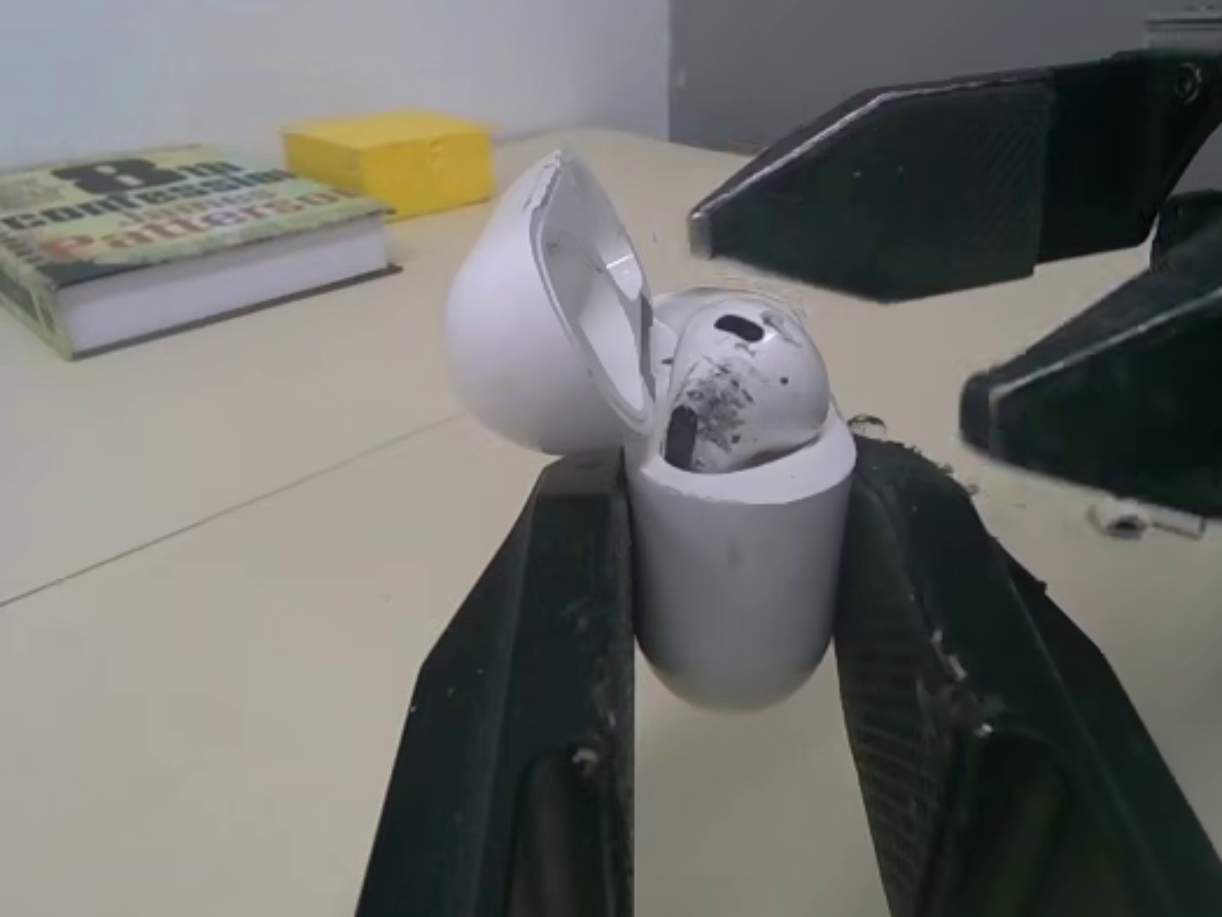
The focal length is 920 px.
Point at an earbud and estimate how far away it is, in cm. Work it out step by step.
Pixel: (749, 381)
Edge pixels: (670, 385), (826, 385)
Apparent size = 826 - 670 = 156 px
True size ≈ 1.4 cm
Depth = focal length × true size / apparent size = 920 × 1.4 / 156 = 8.3 cm
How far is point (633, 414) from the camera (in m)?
0.077
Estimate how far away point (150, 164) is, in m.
0.547
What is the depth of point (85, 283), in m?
0.376
